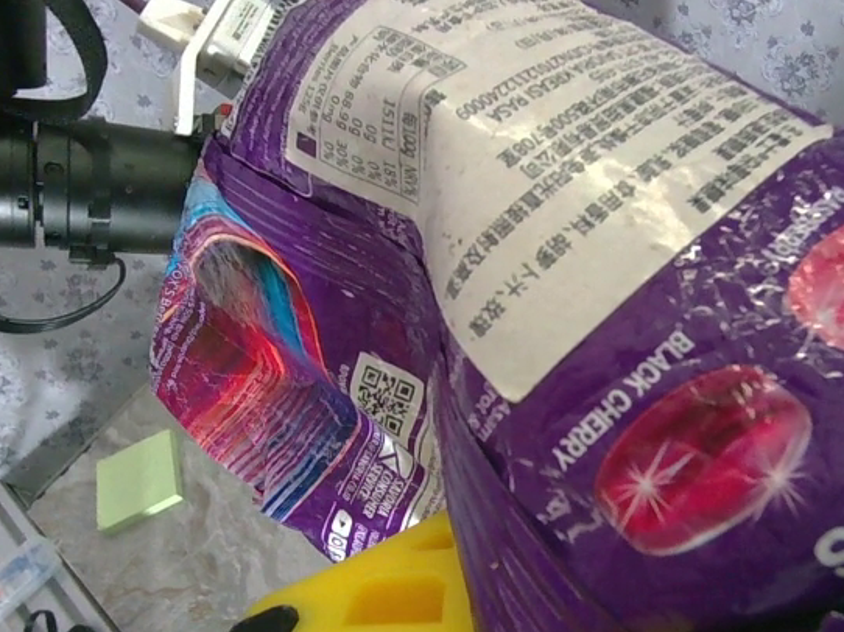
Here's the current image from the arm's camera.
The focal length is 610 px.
Q1. Please work out how wide the green note is.
Options: 3.4 in | 2.0 in | 5.7 in
A1. 3.4 in

Q2. Camera-wise, the purple packet or the green note, which is closer?
Options: the green note | the purple packet
A2. the purple packet

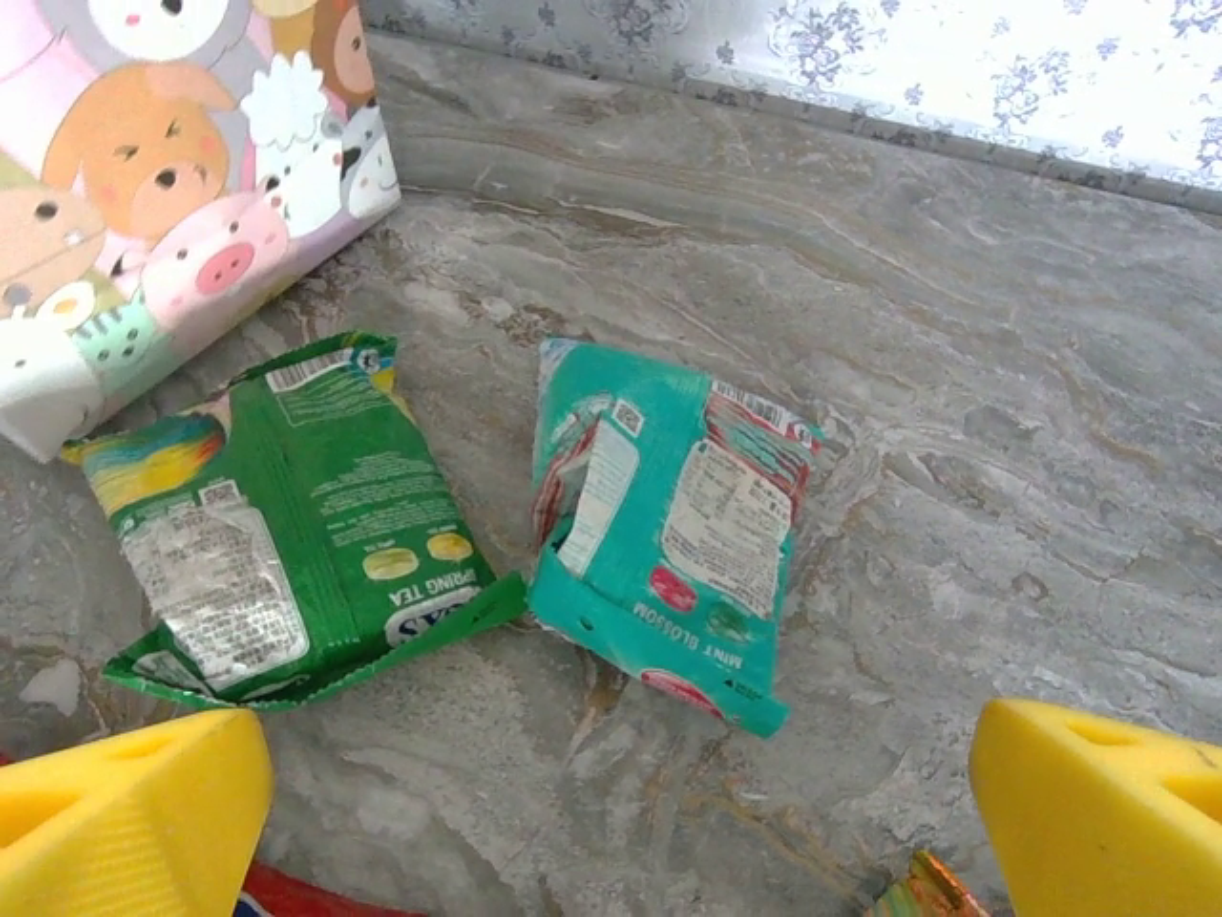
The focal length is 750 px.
Q3. Please work out how wide the teal packet located at column 669, row 528 is.
Options: 3.9 in | 6.4 in
A3. 3.9 in

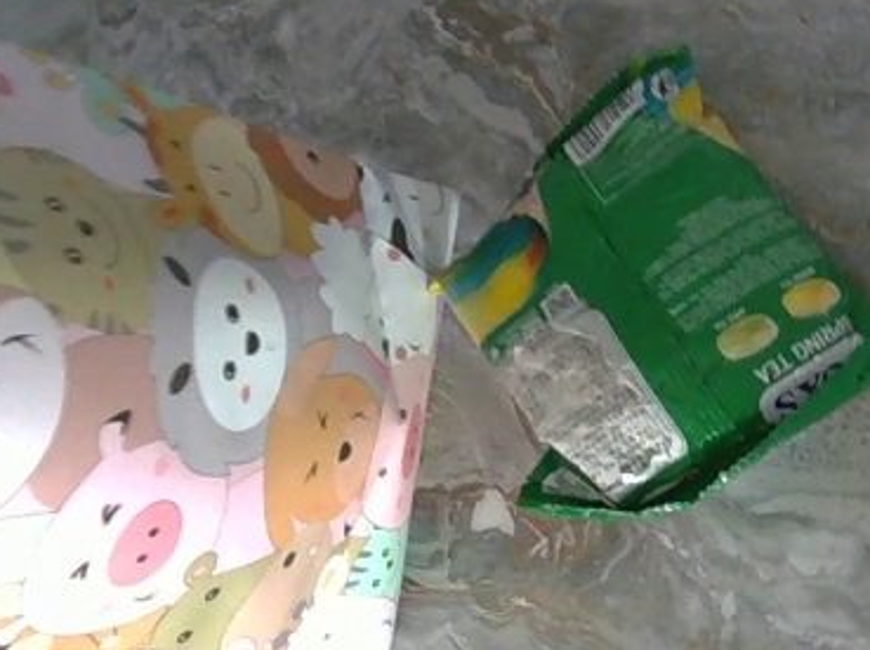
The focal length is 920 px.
Q4. Please work out how wide the green packet is.
Options: 4.2 in | 2.9 in
A4. 4.2 in

